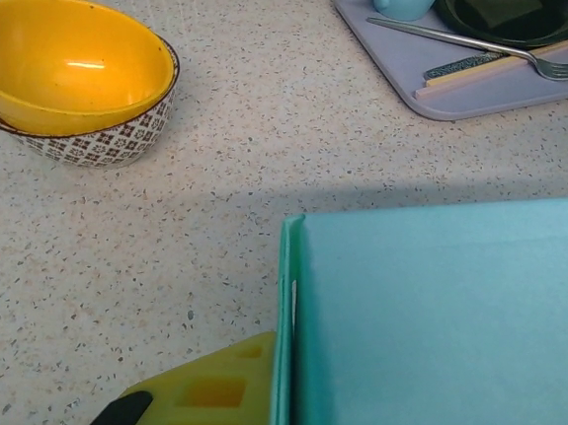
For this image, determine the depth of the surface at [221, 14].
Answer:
0.398m
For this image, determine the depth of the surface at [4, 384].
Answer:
0.195m
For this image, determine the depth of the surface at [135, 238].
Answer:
0.245m
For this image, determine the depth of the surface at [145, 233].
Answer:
0.247m
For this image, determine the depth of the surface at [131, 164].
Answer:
0.279m
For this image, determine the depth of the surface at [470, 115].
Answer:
0.310m
